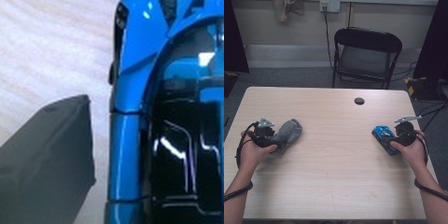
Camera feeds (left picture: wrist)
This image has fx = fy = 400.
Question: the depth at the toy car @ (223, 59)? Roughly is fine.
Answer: It's roughly 9 cm from the lens.

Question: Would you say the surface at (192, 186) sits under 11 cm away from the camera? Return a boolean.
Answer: True

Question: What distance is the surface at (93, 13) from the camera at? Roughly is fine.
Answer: Depth: 16 cm.

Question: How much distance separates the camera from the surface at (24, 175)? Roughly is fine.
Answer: Maybe 7 cm.

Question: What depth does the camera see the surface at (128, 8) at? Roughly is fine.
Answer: 11 cm or so.

